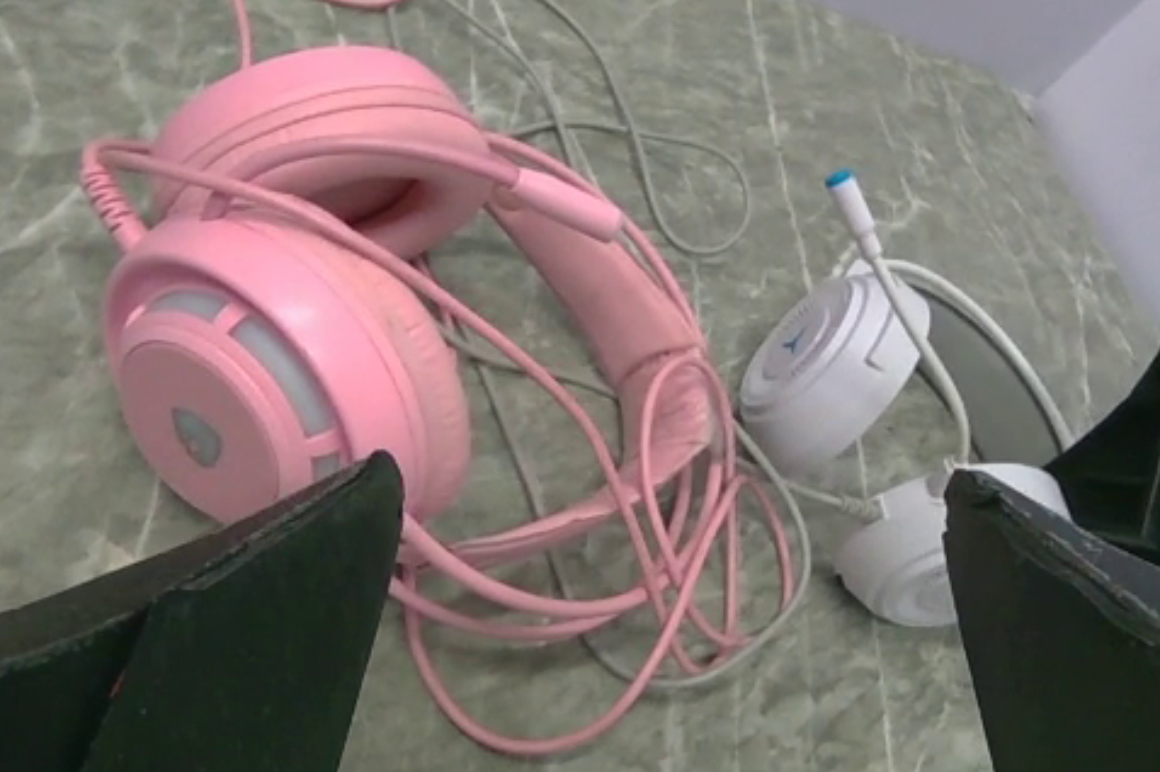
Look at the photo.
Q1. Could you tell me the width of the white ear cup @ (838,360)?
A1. It measures about 7.7 centimeters.

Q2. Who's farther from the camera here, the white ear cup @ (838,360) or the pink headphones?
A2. It would be the white ear cup.

